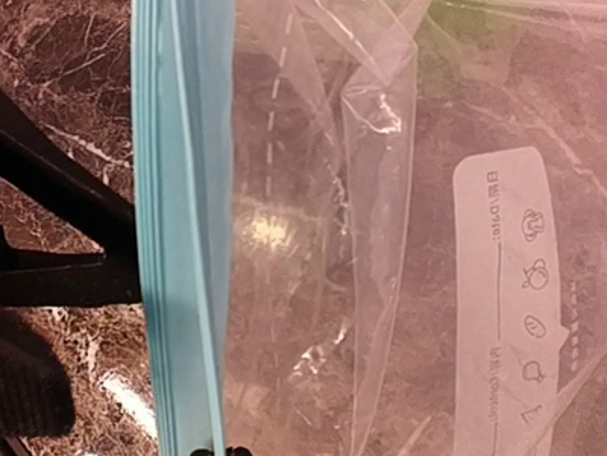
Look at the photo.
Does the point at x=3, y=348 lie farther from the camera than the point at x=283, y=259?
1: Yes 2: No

2: No

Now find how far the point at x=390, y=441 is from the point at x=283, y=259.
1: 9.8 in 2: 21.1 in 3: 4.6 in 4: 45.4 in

3: 4.6 in

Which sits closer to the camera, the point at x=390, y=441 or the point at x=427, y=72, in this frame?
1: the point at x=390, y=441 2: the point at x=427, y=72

1: the point at x=390, y=441

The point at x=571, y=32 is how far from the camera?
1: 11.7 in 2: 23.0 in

1: 11.7 in

